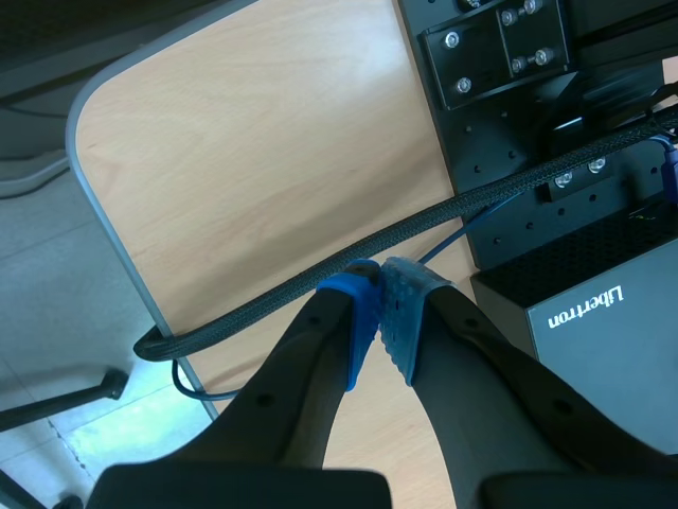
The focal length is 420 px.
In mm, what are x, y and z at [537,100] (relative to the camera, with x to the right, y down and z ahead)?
(148, -123, 312)

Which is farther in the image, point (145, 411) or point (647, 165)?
point (145, 411)

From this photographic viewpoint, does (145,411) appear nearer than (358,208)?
No

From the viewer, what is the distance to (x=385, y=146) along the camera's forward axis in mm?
310

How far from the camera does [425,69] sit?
0.969 ft

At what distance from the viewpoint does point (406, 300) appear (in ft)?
0.367

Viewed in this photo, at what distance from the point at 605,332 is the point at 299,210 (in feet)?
0.784

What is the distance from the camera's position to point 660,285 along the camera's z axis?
296 mm

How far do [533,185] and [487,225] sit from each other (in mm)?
59

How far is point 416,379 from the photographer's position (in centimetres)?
11.1

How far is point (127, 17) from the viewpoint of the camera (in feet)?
1.349

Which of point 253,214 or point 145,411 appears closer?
point 253,214

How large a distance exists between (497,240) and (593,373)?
122 millimetres

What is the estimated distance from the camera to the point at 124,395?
3.683ft

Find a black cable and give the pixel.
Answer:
(453, 212)

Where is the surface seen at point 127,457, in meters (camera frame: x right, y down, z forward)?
(-0.610, 0.555, 1.172)

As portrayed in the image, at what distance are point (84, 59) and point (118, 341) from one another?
82.6 cm

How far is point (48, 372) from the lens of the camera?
42.00 inches
